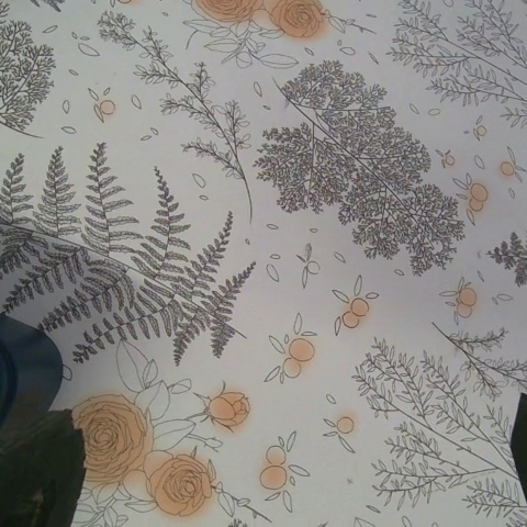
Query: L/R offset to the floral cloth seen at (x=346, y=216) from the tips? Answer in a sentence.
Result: Seen from the wrist camera, the floral cloth seen at (x=346, y=216) is offset from the fingertips by 0.019 m to the right.
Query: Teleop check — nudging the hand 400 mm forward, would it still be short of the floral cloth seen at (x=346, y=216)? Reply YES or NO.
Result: NO.
